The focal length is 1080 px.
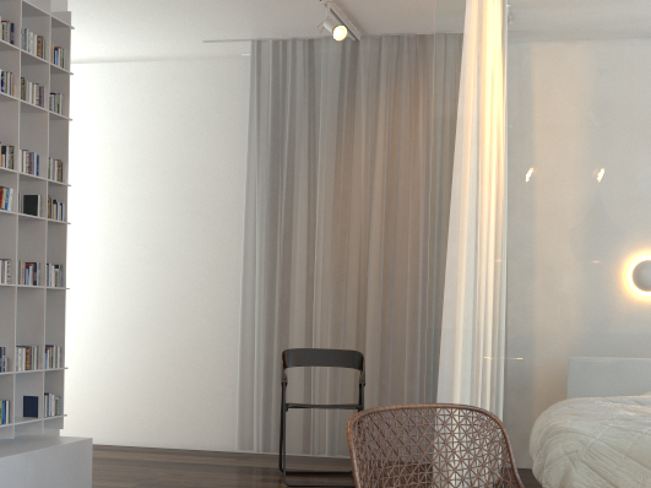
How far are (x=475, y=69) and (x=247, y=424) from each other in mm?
3871

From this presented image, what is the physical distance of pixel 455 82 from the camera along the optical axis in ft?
13.0

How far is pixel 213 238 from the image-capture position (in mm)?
7679

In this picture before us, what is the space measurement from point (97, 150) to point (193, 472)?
265cm

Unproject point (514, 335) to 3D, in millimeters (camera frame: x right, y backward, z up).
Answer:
(675, -3852, -327)

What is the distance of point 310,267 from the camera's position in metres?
7.13

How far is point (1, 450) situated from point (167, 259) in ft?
10.0

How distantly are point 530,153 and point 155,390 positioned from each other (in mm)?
4506

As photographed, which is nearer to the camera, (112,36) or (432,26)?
(432,26)

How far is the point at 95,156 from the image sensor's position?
26.1 ft

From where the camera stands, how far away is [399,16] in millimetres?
6692

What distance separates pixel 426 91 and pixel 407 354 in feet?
5.52

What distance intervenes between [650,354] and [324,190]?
3648mm

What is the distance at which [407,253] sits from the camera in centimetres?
699

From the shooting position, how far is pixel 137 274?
307 inches

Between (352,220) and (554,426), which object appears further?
(352,220)

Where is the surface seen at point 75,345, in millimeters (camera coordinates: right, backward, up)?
(-1819, -7893, -738)

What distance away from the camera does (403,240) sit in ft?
23.0

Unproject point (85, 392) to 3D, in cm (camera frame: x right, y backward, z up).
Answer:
(-175, -785, -108)

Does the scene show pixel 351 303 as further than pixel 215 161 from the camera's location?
No

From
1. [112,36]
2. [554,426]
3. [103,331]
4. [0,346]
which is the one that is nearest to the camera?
[554,426]

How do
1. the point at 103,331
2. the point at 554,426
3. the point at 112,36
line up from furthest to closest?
the point at 103,331, the point at 112,36, the point at 554,426

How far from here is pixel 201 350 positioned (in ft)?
25.1
